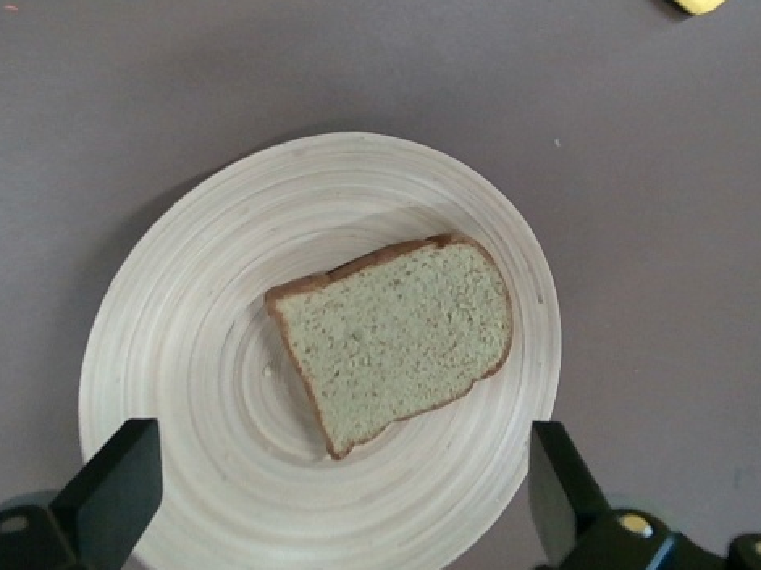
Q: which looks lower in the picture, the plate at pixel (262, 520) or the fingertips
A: the plate at pixel (262, 520)
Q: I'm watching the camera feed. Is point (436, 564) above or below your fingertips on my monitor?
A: below
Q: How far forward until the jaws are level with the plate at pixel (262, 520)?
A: 216 millimeters
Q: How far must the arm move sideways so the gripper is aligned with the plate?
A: 67 millimeters to the left
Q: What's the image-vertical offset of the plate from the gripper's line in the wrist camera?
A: 146 millimeters down
